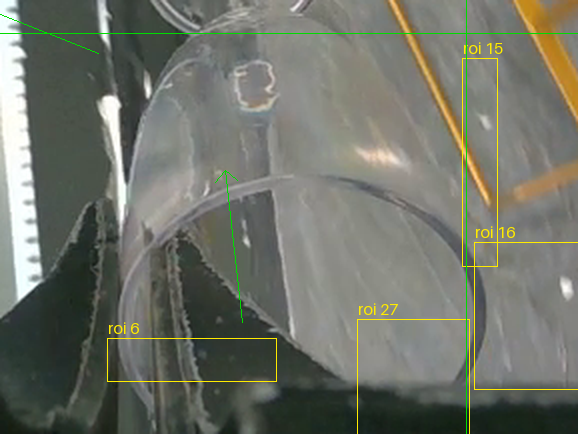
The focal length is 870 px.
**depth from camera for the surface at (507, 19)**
513 mm.

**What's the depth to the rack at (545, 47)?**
462 mm.

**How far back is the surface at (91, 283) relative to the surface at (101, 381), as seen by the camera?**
26 mm.

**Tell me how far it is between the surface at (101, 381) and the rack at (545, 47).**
425 mm.

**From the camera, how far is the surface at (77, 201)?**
489 mm.

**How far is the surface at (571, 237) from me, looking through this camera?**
500 mm.

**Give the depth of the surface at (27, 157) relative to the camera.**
490 mm.

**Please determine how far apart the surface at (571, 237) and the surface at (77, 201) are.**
272 mm.

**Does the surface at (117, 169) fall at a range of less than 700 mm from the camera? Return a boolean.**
True

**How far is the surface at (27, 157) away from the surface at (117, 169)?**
54 mm.

